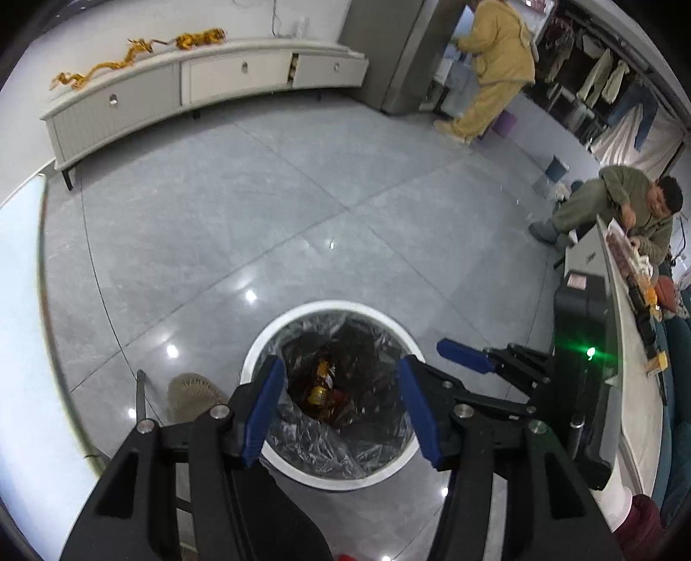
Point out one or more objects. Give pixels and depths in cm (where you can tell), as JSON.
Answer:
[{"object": "low white cabinet", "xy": [194, 82]}, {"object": "counter", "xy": [641, 388]}, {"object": "round white trash bin", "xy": [328, 309], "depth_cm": 35.9}]

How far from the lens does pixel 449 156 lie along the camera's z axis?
1.428 metres

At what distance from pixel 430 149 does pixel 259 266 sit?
4.287 ft

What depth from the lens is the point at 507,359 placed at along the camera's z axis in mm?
180

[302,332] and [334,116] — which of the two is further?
[334,116]

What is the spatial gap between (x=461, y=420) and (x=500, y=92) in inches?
78.89

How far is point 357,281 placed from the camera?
731mm

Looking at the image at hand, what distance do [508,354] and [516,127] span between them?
3804 mm

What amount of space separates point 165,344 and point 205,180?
1.960ft

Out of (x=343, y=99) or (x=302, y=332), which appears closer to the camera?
(x=302, y=332)

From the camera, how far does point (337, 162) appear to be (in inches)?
40.34

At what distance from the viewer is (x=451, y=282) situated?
828 mm

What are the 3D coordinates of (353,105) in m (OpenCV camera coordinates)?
(0.083, -1.257, 1.482)

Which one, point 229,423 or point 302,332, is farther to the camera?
point 302,332

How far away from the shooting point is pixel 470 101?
1.805 meters

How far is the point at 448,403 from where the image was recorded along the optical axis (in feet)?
0.263

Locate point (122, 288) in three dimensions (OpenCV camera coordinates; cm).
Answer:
(-59.0, -0.7, 53.3)

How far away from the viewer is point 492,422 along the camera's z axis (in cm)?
7.0
